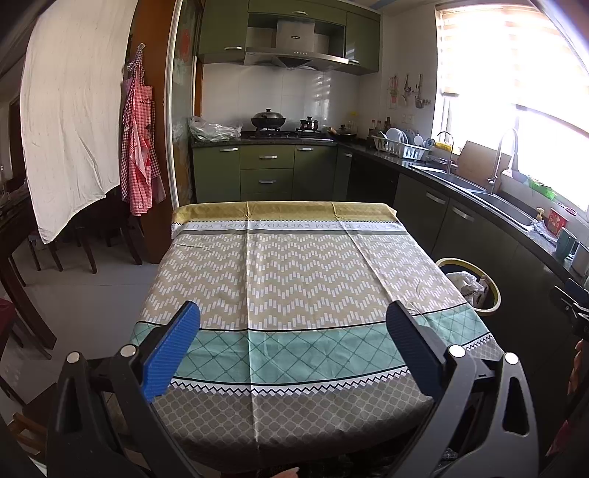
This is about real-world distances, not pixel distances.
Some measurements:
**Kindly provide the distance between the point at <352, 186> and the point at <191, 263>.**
Approx. 1.58m

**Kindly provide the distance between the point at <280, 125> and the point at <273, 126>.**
Approx. 0.08m

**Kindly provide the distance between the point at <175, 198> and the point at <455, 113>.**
Approx. 2.16m

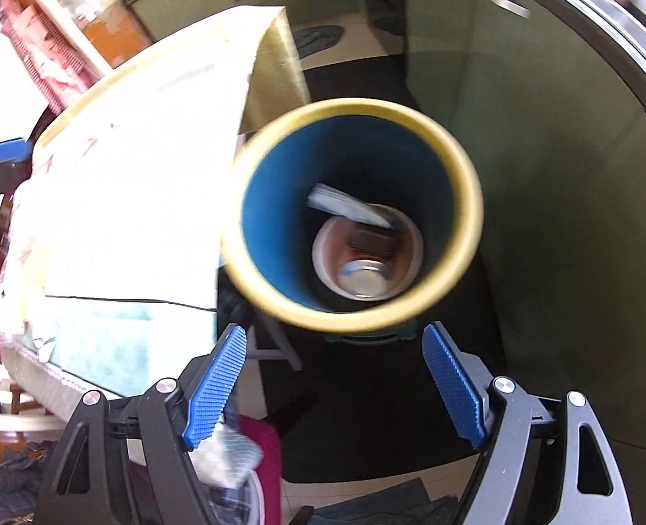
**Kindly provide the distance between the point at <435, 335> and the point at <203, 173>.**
Approx. 0.23m

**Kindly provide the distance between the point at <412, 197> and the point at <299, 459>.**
Approx. 0.86m

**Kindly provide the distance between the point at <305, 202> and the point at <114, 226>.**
Approx. 0.23m

